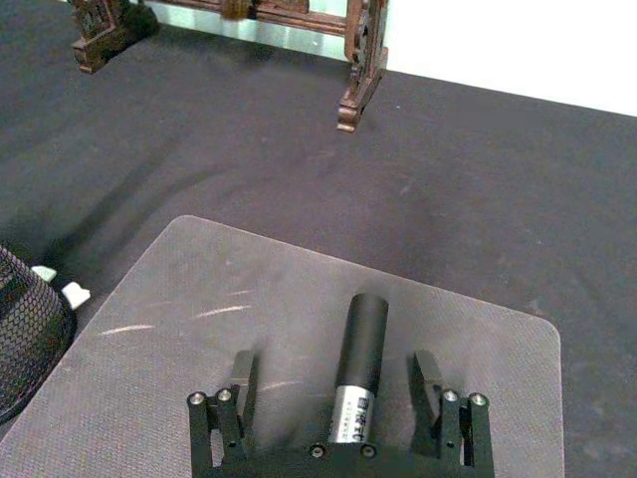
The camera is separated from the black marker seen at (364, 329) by 18.1cm.
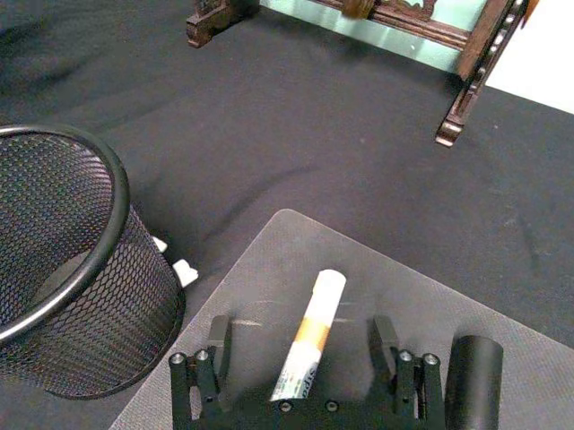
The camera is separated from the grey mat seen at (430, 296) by 19.8cm.
